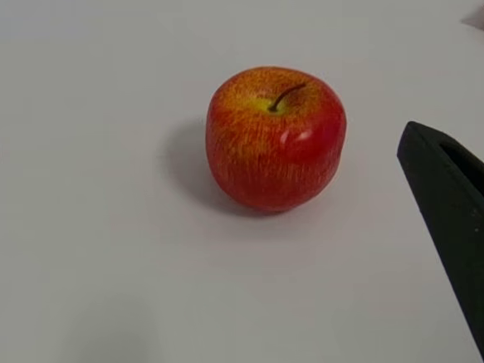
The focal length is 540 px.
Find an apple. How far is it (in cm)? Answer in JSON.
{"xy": [276, 126], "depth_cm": 27.7}
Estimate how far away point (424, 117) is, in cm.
37.6
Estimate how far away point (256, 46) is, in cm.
43.4
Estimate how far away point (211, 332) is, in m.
0.27
